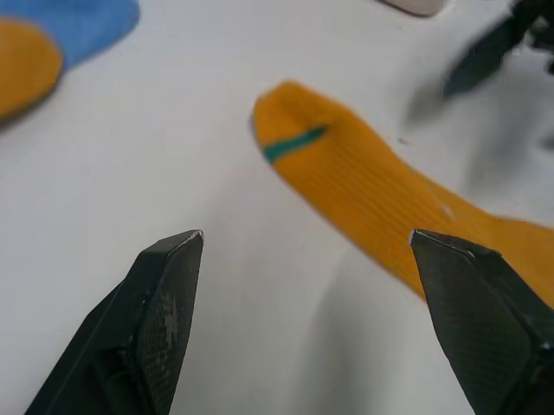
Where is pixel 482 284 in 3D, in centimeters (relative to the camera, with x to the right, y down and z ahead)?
(4.2, 1.6, 6.8)

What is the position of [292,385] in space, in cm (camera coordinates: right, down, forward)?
(0.5, 6.1, 11.5)

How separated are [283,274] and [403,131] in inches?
5.03

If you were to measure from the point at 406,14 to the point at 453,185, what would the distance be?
8.98 inches

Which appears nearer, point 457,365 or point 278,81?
point 457,365

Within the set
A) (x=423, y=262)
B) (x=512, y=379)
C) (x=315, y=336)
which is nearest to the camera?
(x=512, y=379)

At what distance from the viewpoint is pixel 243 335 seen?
12.2 cm

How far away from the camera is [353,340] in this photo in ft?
0.418

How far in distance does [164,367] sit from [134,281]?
1.9cm

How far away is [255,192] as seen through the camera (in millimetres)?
166

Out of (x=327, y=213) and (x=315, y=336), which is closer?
(x=315, y=336)

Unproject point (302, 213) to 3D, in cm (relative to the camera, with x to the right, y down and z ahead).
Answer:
(1.2, 0.4, 16.3)

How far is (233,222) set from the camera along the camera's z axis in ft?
0.502

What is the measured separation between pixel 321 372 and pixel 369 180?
9.8cm

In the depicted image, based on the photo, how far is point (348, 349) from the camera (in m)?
0.125

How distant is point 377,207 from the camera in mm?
168

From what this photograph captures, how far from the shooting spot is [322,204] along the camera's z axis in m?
0.168

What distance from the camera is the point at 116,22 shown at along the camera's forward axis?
8.93 inches

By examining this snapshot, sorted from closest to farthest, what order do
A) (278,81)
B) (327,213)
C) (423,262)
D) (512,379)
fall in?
(512,379)
(423,262)
(327,213)
(278,81)

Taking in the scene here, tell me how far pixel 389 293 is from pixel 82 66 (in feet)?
0.692

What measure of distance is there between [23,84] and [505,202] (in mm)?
254

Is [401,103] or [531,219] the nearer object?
[531,219]

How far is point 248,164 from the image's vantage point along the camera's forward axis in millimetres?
177
